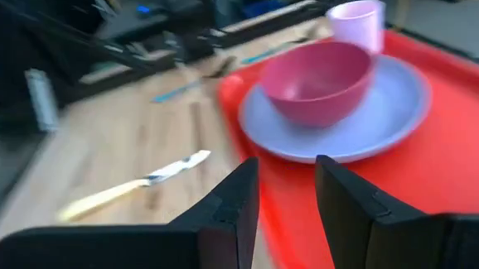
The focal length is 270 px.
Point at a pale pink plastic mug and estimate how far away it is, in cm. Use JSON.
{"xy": [366, 30], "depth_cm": 45.0}
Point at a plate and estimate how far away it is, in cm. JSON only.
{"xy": [389, 115], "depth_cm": 36.5}
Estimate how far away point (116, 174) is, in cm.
42.8
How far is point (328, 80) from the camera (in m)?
0.407
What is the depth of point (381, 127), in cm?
35.2
